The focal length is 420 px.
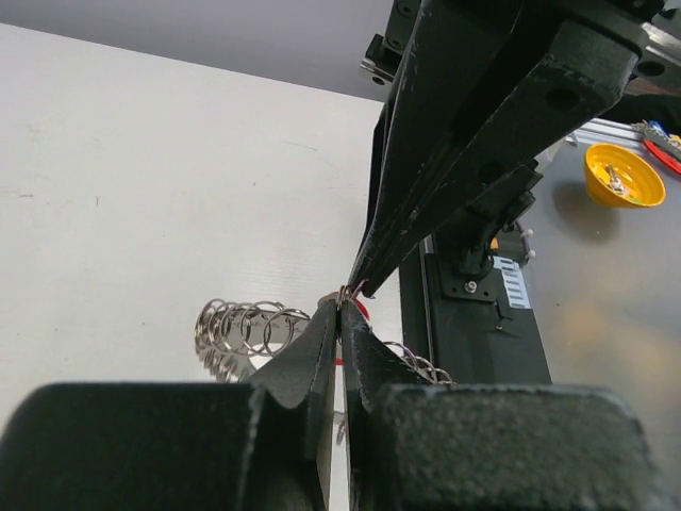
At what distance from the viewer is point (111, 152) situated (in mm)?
497

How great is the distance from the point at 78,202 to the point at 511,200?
1.506ft

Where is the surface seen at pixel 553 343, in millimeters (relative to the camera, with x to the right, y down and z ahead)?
(246, 95, 485)

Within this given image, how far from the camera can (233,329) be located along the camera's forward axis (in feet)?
0.64

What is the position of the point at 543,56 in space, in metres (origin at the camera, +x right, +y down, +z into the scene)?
(0.048, -0.050, 0.100)

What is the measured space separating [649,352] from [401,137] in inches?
21.28

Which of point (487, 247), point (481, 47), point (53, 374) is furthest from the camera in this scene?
point (487, 247)

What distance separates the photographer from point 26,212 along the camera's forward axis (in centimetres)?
42.9

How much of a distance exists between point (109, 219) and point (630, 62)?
472 mm

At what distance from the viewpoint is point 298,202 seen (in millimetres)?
516

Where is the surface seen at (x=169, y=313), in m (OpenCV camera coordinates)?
(-0.169, 0.050, 0.404)

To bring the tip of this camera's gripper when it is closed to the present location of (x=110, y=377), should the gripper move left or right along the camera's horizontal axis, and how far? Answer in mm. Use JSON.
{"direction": "left", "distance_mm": 202}

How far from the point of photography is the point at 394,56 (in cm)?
17.6

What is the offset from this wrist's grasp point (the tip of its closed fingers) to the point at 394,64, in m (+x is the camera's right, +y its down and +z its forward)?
(0.023, -0.101, 0.027)

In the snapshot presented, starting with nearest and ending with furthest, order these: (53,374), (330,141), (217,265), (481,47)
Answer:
(481,47), (53,374), (217,265), (330,141)

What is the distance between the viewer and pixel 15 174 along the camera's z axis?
45.1 centimetres

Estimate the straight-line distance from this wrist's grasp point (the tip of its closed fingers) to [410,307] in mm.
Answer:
335

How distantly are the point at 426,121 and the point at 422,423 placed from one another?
0.11 metres

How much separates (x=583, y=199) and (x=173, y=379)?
62.5cm

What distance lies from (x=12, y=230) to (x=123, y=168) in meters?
0.13

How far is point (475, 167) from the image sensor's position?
135 millimetres

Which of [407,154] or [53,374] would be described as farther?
[53,374]

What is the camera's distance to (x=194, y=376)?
378mm

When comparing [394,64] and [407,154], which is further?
[394,64]

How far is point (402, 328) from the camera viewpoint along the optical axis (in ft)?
1.50

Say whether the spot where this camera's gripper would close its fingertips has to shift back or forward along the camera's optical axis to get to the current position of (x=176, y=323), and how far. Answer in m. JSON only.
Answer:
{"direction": "forward", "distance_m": 0.251}

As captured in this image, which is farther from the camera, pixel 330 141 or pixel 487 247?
pixel 330 141
